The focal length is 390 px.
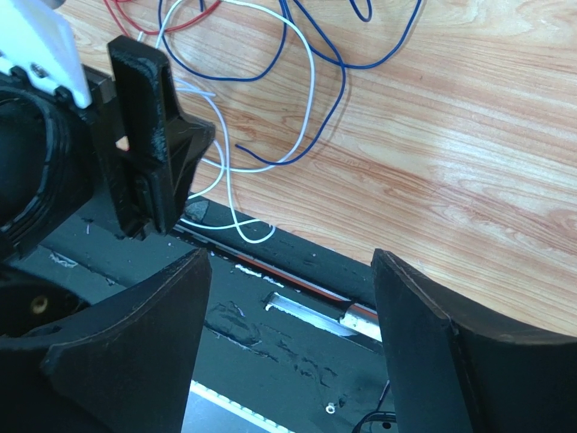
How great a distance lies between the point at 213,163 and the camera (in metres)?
0.282

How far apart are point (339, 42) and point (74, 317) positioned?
8.66 inches

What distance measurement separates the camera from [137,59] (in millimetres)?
139

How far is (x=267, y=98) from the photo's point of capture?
263 millimetres

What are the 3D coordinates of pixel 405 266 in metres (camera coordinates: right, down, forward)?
(0.037, 0.016, 0.122)

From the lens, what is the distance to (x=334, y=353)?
28.9 cm

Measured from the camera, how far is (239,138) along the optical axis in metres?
0.276

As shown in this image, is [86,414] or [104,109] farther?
[104,109]

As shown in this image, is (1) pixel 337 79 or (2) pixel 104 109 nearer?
(2) pixel 104 109

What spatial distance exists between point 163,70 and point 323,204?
0.489ft

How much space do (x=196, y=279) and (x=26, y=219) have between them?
0.069 m

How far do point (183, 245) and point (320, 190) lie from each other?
12.0 centimetres

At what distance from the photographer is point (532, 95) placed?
21.9 cm

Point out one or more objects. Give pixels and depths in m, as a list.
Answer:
- black rail [271, 325]: 0.299 m

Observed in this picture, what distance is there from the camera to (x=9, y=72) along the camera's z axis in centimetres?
14.2

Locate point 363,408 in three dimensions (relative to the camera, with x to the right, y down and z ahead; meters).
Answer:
(0.056, 0.143, 0.288)

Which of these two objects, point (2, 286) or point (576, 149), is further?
point (576, 149)

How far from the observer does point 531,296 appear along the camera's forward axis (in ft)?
0.795
